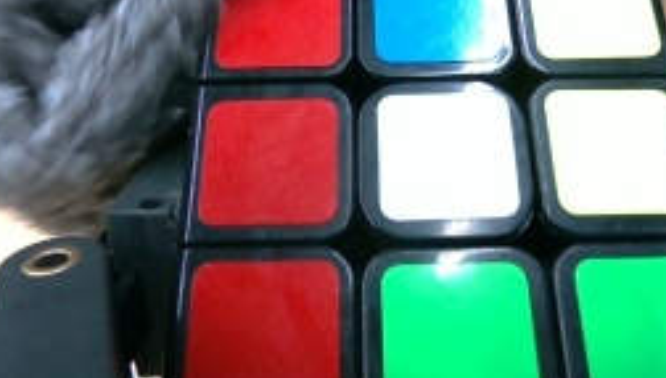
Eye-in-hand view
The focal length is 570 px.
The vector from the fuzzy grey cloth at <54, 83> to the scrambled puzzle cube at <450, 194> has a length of 2.8 inches.
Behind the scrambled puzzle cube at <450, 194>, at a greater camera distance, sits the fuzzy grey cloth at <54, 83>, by 1.1 inches.
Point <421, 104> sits 3.0 inches from the camera.
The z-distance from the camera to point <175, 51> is 3.3 inches.
